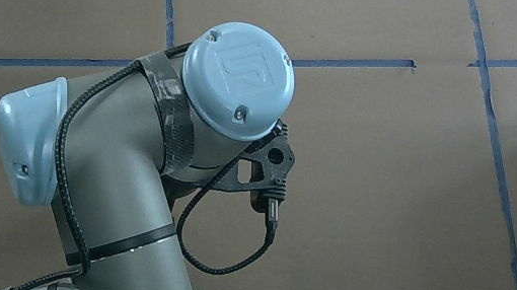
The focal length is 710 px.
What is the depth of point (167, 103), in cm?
45.8
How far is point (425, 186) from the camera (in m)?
0.843
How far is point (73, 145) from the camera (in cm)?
43.8
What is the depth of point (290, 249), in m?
0.818
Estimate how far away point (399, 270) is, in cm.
80.7
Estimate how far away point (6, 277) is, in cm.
80.0
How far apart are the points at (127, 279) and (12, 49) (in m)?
0.540
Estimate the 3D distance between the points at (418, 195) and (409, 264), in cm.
8.3
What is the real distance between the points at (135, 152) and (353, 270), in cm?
44.0
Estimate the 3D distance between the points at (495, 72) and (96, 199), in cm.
65.1
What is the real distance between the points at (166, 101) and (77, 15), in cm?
50.6
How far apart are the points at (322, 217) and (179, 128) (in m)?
0.413
